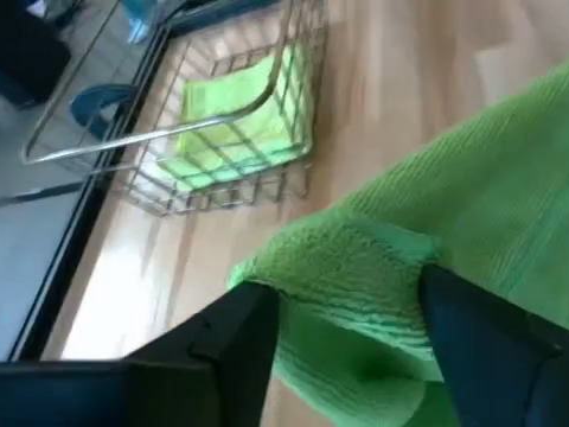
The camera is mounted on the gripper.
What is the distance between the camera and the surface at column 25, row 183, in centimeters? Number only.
250.0

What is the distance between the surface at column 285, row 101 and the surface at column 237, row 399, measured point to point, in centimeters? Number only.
34.2

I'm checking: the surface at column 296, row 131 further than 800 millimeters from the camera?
No

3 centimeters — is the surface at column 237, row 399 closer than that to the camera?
No

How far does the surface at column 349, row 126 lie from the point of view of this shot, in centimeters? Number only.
35.3

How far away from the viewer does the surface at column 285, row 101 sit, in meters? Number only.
0.379

